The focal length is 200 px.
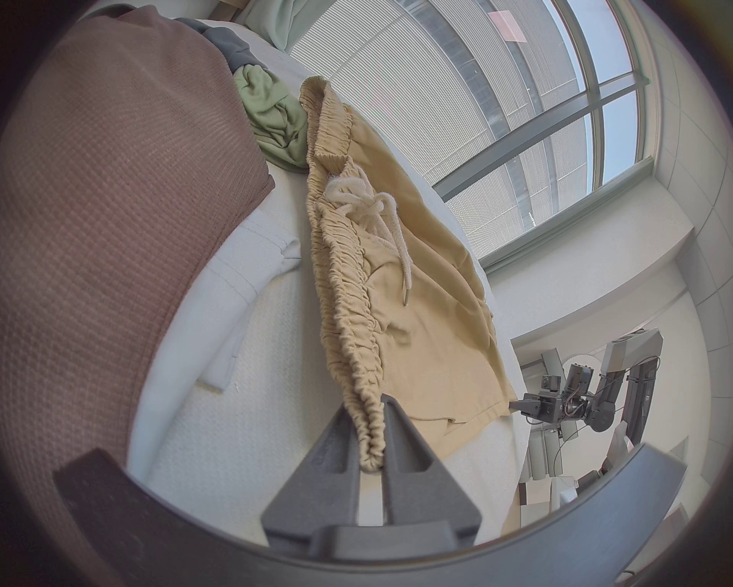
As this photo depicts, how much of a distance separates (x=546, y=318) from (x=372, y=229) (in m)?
2.153

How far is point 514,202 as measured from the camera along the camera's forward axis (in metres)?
1.365

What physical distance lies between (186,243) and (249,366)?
0.173 feet

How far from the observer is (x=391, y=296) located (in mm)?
140

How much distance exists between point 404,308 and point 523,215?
210.5 centimetres

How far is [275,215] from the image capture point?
11.2 centimetres

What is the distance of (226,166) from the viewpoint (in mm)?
73

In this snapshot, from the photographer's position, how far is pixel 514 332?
1629 mm

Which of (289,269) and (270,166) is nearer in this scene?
(289,269)

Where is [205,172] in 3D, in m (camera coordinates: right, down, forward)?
(-0.068, -0.051, 0.060)

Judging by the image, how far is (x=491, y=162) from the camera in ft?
3.419

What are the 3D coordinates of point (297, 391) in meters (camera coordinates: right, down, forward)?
(-0.031, 0.044, 0.082)

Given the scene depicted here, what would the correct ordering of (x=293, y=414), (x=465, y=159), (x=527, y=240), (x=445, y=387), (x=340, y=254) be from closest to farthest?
(x=293, y=414) → (x=340, y=254) → (x=445, y=387) → (x=465, y=159) → (x=527, y=240)

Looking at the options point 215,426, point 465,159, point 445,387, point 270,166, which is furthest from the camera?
point 465,159

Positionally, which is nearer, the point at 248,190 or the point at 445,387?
the point at 248,190

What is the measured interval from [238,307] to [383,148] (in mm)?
172

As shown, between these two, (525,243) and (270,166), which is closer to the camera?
(270,166)

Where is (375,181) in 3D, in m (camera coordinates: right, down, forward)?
(0.008, -0.104, 0.166)

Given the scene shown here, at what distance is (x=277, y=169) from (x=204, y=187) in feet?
0.316

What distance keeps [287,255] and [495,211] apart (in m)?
1.920

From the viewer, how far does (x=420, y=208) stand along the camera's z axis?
18.3 cm

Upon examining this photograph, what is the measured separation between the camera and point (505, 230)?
5.324ft

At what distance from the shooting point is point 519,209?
1.427 metres
